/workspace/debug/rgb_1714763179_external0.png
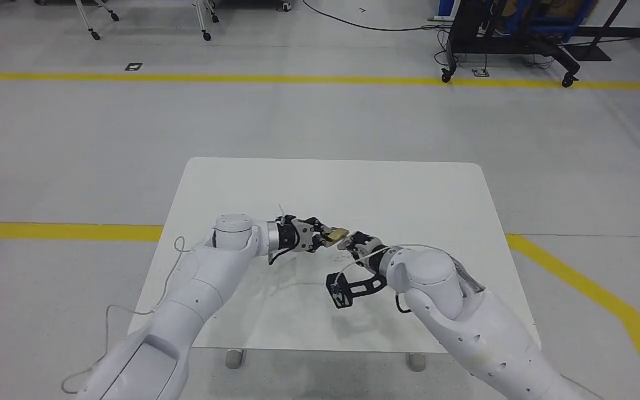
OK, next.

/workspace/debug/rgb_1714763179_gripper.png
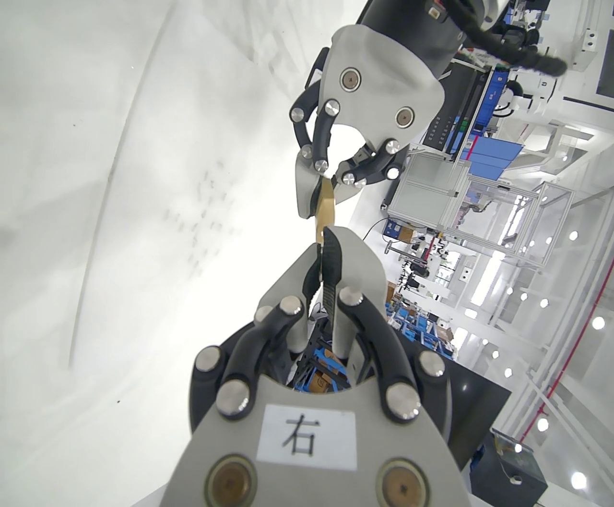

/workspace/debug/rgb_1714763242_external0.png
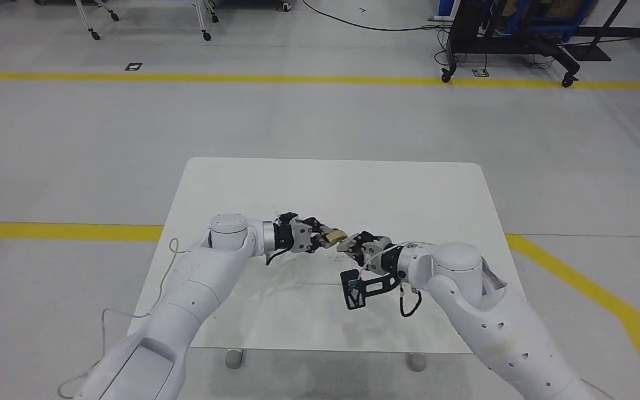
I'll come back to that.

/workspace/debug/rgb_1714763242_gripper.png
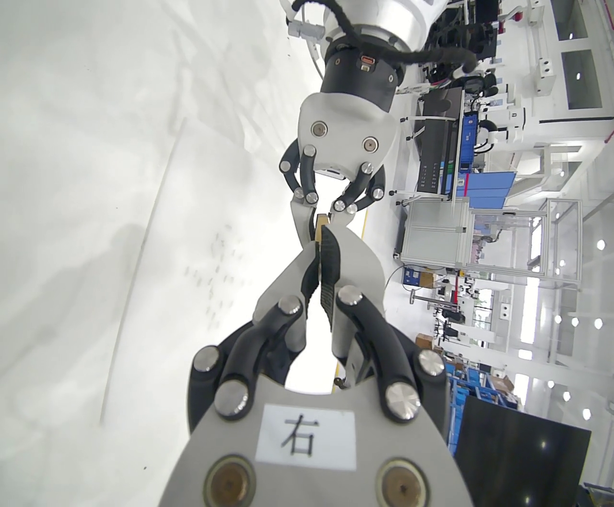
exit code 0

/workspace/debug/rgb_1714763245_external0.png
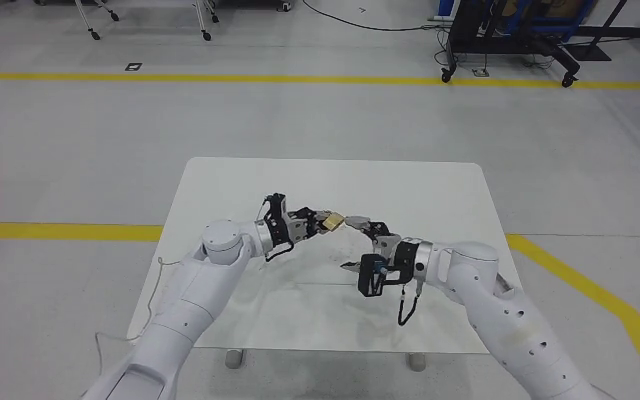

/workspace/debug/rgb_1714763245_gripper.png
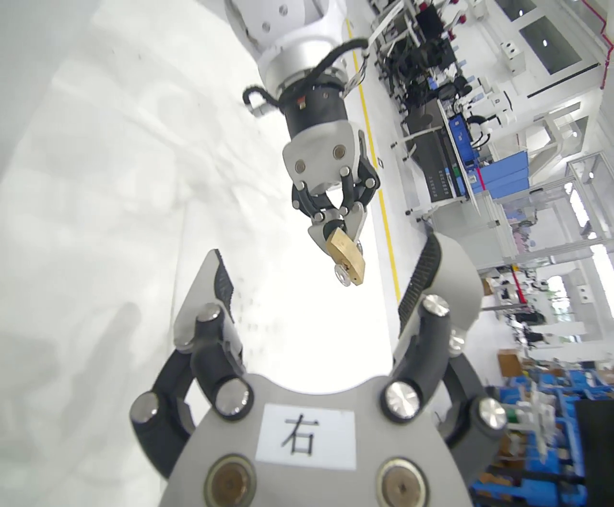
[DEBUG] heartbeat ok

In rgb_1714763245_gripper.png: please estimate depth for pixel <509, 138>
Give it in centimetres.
574.9 centimetres
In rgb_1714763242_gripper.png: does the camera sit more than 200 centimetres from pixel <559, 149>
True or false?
true
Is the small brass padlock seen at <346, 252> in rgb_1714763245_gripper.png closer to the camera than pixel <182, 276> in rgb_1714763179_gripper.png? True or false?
true
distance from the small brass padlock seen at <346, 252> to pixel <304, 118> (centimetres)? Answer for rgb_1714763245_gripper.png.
12.1 centimetres
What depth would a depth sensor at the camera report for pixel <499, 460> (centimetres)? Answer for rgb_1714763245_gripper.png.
197.2 centimetres
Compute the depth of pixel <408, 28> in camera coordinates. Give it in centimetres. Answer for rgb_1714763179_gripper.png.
11.7 centimetres
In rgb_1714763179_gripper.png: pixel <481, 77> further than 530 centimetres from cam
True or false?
false
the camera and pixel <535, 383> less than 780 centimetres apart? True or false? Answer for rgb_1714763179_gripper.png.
true
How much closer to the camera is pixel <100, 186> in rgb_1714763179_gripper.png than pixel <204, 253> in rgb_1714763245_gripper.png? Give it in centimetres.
13.4 centimetres
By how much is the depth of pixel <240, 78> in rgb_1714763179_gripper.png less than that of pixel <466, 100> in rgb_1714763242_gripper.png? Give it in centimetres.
347.0 centimetres
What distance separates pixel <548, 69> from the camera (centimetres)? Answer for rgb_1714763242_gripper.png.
448.6 centimetres
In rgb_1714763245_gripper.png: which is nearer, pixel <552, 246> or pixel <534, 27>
pixel <552, 246>
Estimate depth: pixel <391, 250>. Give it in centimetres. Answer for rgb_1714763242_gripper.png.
328.5 centimetres
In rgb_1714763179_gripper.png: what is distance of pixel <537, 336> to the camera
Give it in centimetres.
420.2 centimetres
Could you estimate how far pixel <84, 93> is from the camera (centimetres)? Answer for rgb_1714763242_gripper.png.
15.7 centimetres
